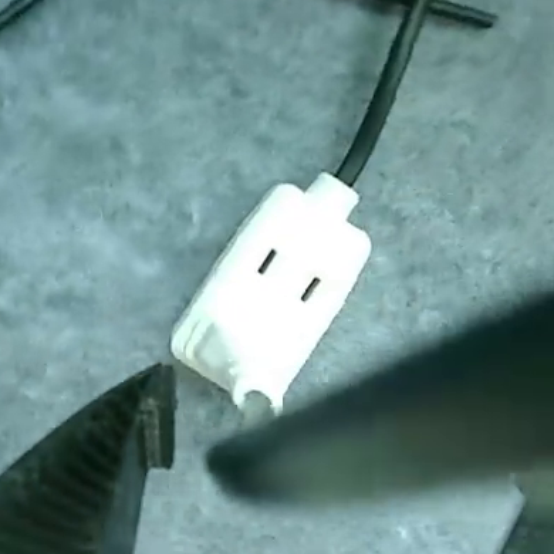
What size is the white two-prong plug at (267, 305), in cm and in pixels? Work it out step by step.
True span: about 5.8 cm
Endpoints: (217, 384), (344, 187)
Apparent span = sqrt((344 - 217)^2 + (384 - 187)^2) = 234 px
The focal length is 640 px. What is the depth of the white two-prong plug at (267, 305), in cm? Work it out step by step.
Distance from the camera = focal length * true span / apparent span = 640 * 5.8 / 234 = 15.9 cm
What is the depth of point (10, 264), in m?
0.167
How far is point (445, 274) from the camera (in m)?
0.176
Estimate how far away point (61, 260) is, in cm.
16.8
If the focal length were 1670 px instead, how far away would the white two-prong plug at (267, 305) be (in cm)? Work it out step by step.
Distance from the camera = focal length * true span / apparent span = 1670 * 5.8 / 234 = 41.4 cm
